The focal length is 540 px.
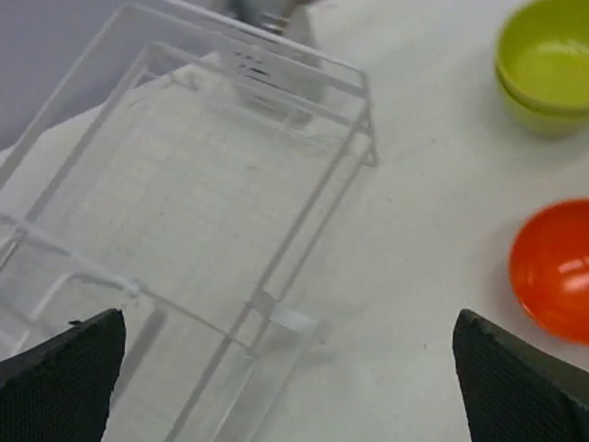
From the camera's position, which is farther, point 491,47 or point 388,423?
point 491,47

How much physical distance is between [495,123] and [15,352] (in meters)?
0.50

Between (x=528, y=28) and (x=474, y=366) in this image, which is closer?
(x=474, y=366)

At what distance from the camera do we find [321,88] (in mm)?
555

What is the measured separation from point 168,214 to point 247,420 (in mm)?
217

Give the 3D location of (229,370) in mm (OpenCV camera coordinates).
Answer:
(-56, 130, 464)

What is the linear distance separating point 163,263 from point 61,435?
0.42 metres

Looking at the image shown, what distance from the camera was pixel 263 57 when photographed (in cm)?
47.8

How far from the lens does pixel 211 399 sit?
0.46 m

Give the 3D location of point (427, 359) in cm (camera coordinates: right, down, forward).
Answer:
(10.8, 11.3, 43.2)

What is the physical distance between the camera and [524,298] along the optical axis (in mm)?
392

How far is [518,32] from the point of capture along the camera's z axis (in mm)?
472

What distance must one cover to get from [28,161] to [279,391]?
1.266 feet

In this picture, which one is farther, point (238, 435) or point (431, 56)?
point (431, 56)

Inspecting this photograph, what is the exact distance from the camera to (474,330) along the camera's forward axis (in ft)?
0.39

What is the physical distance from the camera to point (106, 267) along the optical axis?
53.4 cm

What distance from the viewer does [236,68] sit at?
1.716 ft
